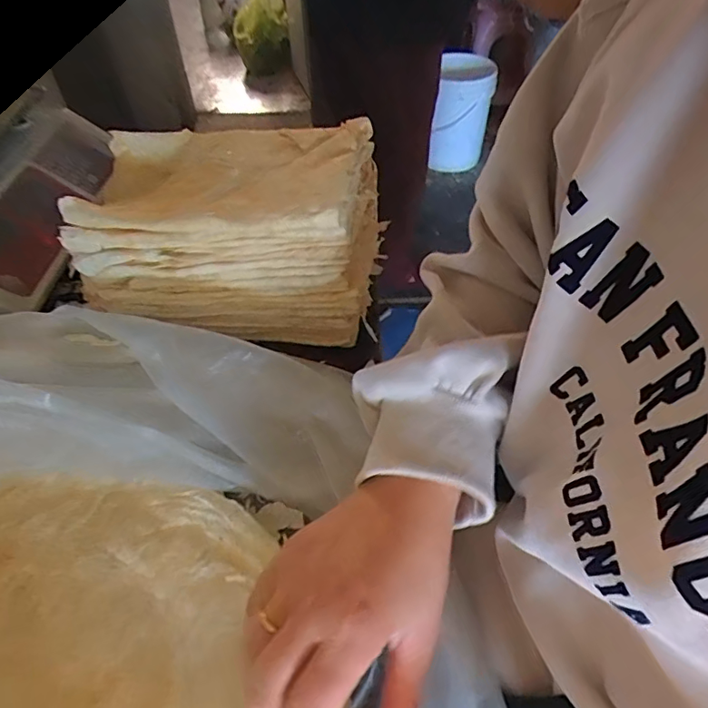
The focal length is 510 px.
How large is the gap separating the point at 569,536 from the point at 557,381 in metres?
0.078

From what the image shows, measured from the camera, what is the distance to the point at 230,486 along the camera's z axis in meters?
0.373

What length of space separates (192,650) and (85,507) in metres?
0.140

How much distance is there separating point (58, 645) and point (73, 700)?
3.5 centimetres

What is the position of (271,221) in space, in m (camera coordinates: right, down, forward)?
(-0.066, -0.107, 0.412)

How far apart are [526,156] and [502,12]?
2309 millimetres

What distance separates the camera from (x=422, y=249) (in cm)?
209.4

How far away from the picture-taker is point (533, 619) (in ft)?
0.945

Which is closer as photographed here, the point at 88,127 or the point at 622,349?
the point at 622,349

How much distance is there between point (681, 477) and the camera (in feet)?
0.613

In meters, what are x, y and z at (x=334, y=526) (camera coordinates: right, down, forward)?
(-0.010, 0.092, 0.272)

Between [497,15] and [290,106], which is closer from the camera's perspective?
[497,15]

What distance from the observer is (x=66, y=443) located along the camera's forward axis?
0.384 m

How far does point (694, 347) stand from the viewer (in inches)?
7.97

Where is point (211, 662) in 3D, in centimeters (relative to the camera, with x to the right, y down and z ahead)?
(-8.6, 18.6, 30.8)

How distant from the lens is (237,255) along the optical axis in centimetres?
44.9

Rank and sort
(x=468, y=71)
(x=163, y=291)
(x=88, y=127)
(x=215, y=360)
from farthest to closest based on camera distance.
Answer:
(x=468, y=71), (x=88, y=127), (x=163, y=291), (x=215, y=360)

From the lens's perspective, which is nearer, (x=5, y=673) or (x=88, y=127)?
(x=5, y=673)

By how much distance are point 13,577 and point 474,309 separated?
36.7 centimetres

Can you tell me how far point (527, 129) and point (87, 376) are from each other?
0.366m

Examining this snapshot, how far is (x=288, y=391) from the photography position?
40.7 centimetres

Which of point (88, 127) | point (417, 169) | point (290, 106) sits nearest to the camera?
point (88, 127)

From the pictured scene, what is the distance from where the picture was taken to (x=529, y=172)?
12.08 inches
